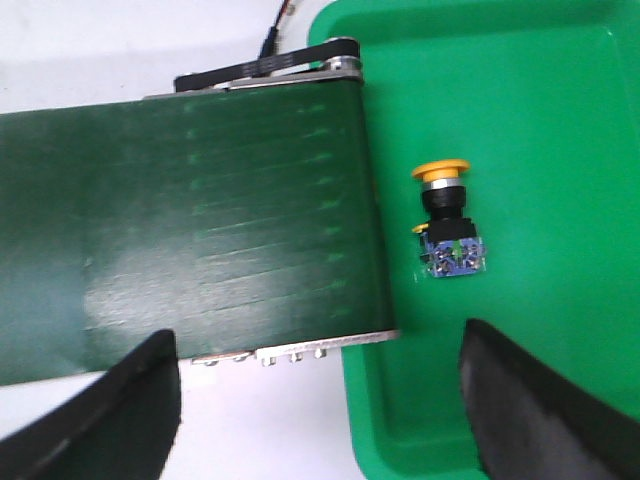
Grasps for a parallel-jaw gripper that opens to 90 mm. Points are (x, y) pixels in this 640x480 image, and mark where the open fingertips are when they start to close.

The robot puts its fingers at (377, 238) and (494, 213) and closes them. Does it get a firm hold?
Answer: Yes

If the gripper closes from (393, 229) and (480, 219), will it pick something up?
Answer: Yes

